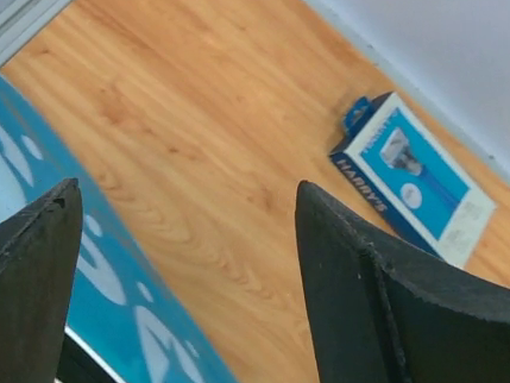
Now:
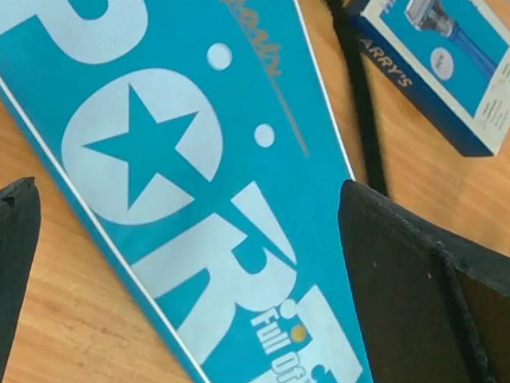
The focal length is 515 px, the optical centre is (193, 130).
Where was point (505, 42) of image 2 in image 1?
[466, 185]
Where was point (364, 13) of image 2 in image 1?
[346, 151]
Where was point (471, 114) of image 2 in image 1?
[436, 238]
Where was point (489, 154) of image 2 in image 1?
hidden
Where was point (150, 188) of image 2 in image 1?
hidden
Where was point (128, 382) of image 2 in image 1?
out of view
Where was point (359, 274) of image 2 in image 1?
on the gripper
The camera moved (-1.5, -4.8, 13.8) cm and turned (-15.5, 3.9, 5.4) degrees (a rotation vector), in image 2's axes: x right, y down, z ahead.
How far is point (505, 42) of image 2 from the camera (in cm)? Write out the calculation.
Match in image 1: (466, 185)
Lens distortion: small
Without the rotation = (466, 185) rotated by (15.5, -3.9, -5.4) degrees = (423, 21)
Parallax in x = 423 − 505 = -82 px
Pixels from centre = 423 − 193 = 230 px
Depth = (focal length × move right − pixels from centre × move ahead) ÷ parallax = (515 × (-1.5) − 230 × 13.8) ÷ (-82) = (-772.5 − 3174) ÷ (-82) = -3946.5 ÷ (-82) = 48.1 cm
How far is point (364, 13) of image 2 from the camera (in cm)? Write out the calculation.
Match in image 1: (346, 151)
Lens distortion: small
Without the rotation = (346, 151) rotated by (15.5, -3.9, -5.4) degrees = (307, -3)
Parallax in x = 307 − 364 = -57 px
Pixels from centre = 307 − 193 = 114 px
Depth = (focal length × move right − pixels from centre × move ahead) ÷ parallax = (515 × (-1.5) − 114 × 13.8) ÷ (-57) = (-772.5 − 1573.2) ÷ (-57) = -2345.7 ÷ (-57) = 41.2 cm
